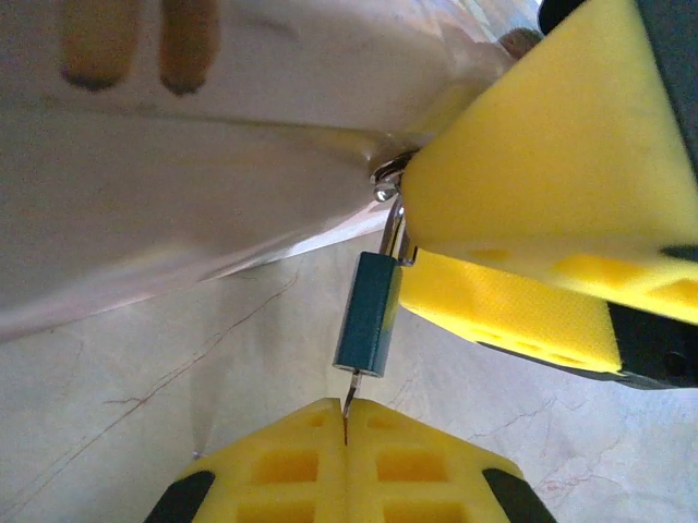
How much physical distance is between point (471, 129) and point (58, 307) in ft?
0.287

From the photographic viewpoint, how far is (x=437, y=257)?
0.119 m

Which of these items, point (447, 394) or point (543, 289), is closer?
point (543, 289)

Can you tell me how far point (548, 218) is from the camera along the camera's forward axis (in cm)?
5.3

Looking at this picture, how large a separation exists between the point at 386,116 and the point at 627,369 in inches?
3.64

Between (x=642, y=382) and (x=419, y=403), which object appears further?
(x=419, y=403)

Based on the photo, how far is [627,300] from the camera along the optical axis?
0.200ft

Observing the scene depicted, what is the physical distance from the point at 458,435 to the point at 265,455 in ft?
0.341

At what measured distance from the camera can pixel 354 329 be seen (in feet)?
0.299

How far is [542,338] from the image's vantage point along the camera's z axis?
111 mm

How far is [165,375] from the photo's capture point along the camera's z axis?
0.099 meters

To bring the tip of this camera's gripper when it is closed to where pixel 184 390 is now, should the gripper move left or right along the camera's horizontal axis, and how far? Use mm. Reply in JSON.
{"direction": "left", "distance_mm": 38}

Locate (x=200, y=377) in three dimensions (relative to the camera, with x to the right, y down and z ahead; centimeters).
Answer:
(-3.5, 2.8, 10.4)

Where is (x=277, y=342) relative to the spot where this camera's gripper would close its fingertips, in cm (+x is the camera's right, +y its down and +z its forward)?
(-1.9, -1.2, 3.0)

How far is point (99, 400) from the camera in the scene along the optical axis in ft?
0.289

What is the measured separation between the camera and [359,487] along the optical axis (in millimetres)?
60

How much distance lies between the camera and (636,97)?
4.8 centimetres

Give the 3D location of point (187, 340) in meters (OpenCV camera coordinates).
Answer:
(-0.039, 0.019, 0.106)

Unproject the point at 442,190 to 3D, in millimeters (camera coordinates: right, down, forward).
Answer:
(16, -11, 67)

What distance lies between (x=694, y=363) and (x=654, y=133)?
0.094 meters

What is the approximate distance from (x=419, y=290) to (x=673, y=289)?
6.4 cm

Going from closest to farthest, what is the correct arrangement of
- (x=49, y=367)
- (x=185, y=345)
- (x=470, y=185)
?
1. (x=470, y=185)
2. (x=49, y=367)
3. (x=185, y=345)

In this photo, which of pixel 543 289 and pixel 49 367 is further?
pixel 543 289

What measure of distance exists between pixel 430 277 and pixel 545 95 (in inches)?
2.64

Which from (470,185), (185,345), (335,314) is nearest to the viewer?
(470,185)

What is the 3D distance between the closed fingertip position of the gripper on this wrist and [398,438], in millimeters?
22

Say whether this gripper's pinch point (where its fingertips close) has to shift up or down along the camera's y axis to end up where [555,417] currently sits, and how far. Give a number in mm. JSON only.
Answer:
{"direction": "down", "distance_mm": 39}
